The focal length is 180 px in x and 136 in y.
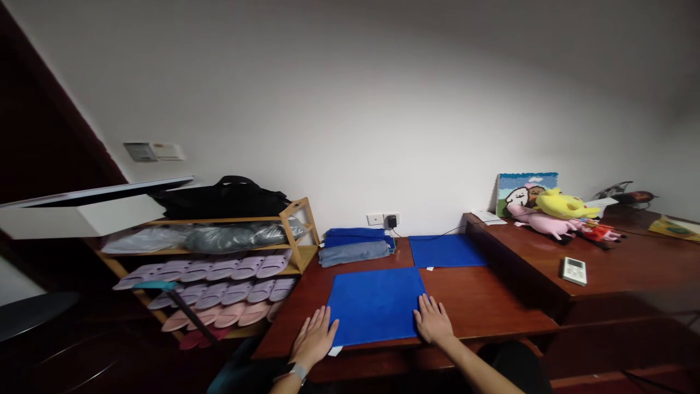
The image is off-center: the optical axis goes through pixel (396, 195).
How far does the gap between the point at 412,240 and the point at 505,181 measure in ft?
2.120

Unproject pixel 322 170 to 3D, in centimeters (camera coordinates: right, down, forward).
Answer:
(-36.7, -16.6, 86.7)

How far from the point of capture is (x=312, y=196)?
34.54 inches

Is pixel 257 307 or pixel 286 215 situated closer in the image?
pixel 286 215

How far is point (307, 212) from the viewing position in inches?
35.00

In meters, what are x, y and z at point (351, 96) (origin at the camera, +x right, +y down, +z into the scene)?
(-0.218, -0.619, 0.833)

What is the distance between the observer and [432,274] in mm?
728

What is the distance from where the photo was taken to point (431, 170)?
3.305 feet

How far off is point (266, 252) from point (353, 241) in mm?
483

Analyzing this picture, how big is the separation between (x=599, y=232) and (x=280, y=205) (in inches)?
51.08

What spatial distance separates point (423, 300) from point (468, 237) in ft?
1.823

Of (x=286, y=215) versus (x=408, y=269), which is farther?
(x=408, y=269)

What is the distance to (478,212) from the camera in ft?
3.327

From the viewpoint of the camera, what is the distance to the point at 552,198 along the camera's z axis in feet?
2.365

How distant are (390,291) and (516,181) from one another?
902mm

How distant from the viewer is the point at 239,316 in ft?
2.888

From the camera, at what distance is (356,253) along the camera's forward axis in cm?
84.0

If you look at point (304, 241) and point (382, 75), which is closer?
point (382, 75)

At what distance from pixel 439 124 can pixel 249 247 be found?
1232mm

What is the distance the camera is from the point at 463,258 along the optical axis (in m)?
0.818

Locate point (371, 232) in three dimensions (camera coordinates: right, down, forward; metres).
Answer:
(-0.132, 0.257, 0.912)

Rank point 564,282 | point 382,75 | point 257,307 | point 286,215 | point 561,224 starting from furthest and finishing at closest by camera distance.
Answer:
1. point 257,307
2. point 382,75
3. point 561,224
4. point 286,215
5. point 564,282

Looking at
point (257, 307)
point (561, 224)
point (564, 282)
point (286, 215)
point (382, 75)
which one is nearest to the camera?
point (564, 282)
